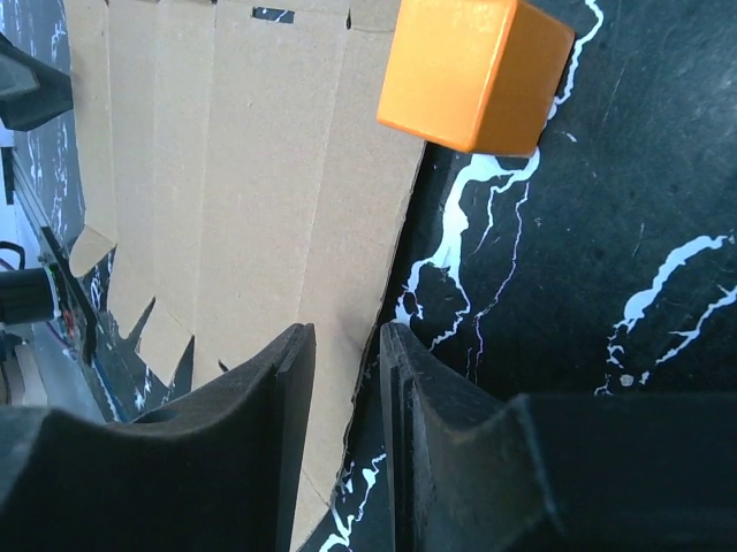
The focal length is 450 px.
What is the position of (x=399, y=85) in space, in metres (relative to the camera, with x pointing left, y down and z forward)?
(-0.007, -0.044, 0.101)

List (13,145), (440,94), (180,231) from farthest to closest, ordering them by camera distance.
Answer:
(13,145) → (180,231) → (440,94)

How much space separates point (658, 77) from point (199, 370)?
0.871 ft

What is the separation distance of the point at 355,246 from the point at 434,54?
78 millimetres

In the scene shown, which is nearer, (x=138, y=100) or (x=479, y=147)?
(x=479, y=147)

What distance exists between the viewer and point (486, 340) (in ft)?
0.424

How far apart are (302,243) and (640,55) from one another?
12.7 cm

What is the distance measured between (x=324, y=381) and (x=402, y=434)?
3.39 inches

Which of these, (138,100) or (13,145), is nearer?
(138,100)

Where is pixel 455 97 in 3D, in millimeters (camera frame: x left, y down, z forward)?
(-17, -37, 92)

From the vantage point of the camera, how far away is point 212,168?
0.227 m

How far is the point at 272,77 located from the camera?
0.181m

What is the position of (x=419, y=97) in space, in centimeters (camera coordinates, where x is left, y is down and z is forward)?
(-1.1, -4.0, 9.8)

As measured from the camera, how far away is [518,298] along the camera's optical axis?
12.0 centimetres

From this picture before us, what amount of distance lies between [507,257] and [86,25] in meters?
0.338

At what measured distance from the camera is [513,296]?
12.1cm

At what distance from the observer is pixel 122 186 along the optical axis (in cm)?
32.3

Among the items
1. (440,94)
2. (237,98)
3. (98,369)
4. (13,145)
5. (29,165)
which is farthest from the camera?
(13,145)

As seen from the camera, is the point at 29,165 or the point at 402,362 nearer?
the point at 402,362

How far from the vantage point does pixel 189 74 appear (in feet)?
0.754

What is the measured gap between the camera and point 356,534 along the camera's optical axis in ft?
0.620

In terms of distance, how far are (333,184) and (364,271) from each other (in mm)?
34

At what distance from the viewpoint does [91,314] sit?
18.53 inches
